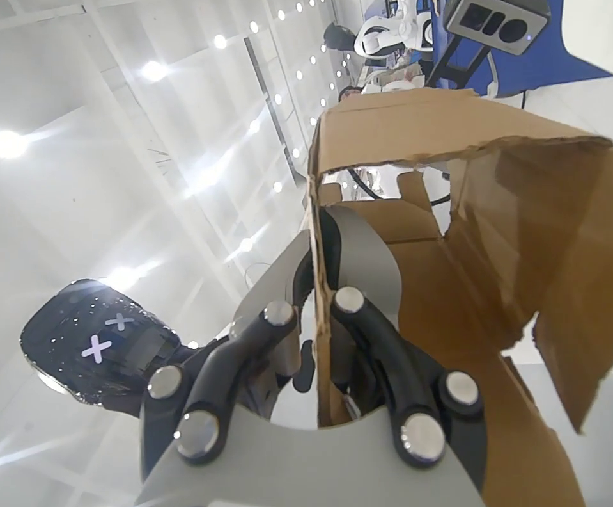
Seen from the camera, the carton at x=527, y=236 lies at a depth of 0.4 ft.
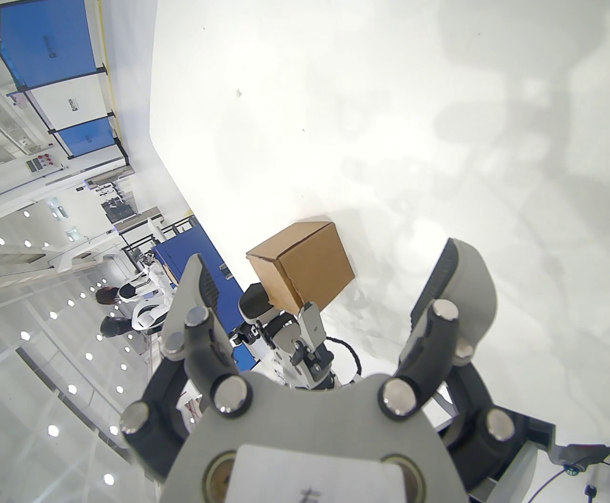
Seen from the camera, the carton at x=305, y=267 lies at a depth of 0.8 ft.
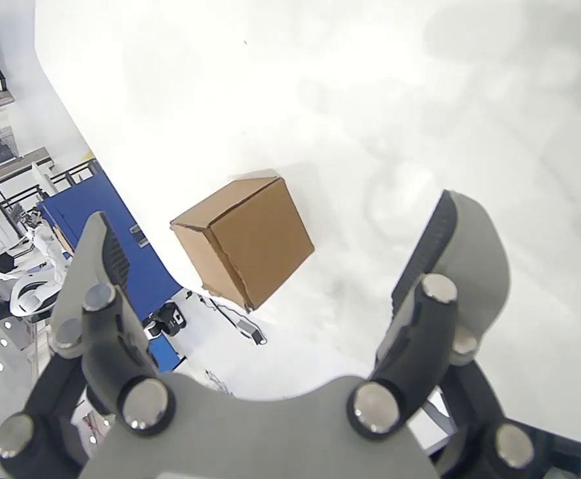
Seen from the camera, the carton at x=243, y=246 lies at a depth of 0.8 ft.
